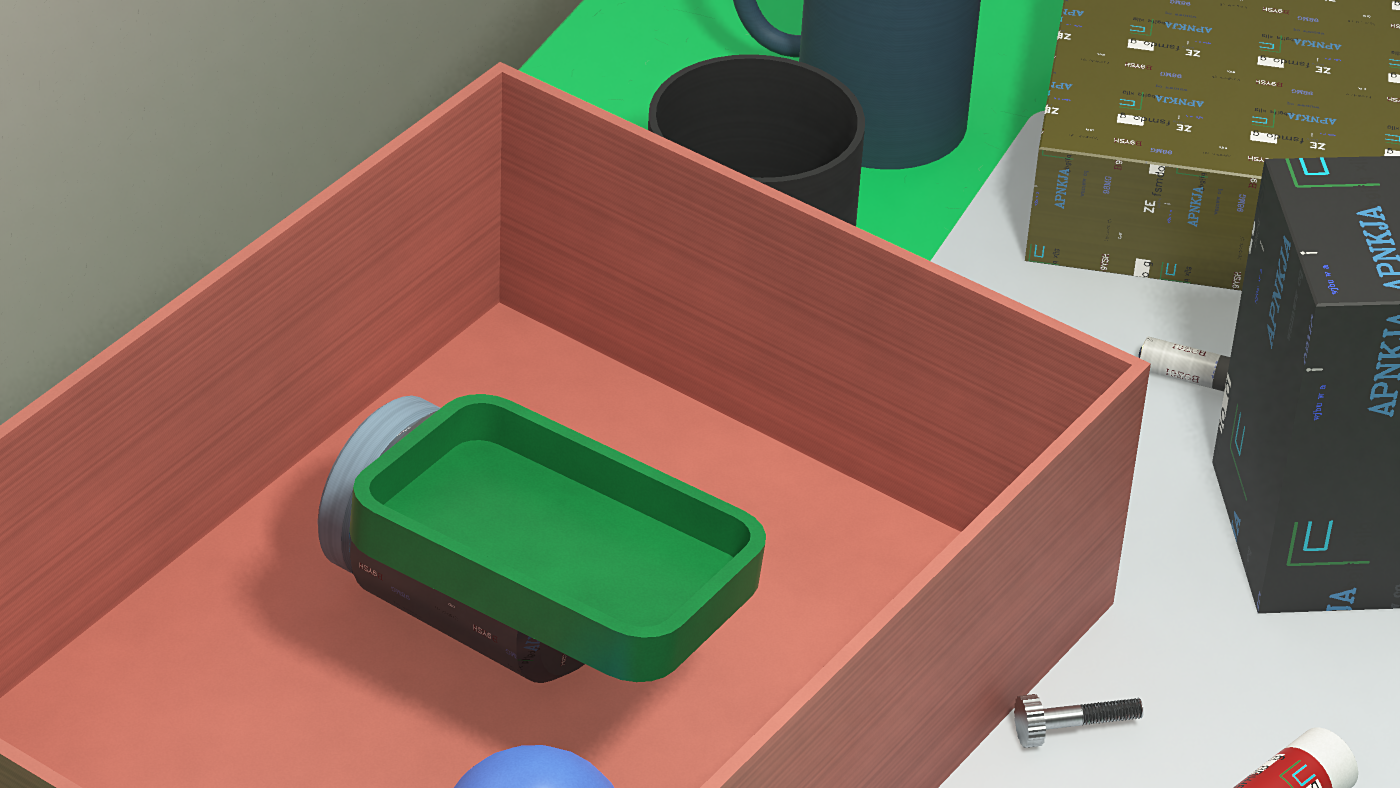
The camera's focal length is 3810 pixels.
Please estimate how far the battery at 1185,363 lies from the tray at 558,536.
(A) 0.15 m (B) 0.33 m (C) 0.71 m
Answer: B
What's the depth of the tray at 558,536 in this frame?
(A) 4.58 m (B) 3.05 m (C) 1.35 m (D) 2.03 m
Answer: C
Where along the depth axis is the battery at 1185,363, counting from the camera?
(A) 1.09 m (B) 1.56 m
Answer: B
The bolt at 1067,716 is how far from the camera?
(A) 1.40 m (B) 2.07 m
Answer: A
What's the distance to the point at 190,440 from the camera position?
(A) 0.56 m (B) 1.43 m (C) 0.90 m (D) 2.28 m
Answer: B
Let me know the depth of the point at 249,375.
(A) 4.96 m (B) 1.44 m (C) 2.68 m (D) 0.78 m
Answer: B
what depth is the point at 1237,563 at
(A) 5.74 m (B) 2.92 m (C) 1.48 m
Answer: C
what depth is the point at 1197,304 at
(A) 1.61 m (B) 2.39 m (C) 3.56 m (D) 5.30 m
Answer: A
